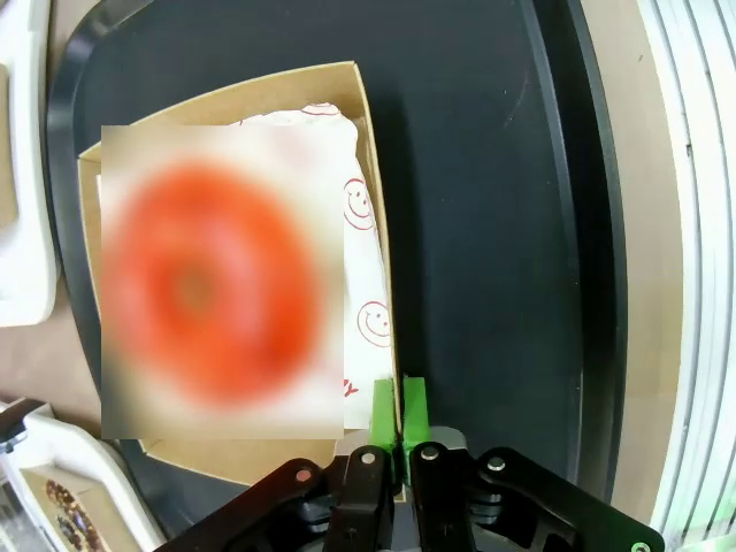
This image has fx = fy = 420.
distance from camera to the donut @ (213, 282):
14 cm
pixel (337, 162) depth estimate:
13 cm
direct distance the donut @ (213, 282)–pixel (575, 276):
13 cm
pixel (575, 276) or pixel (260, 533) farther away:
pixel (575, 276)
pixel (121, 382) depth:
15 cm
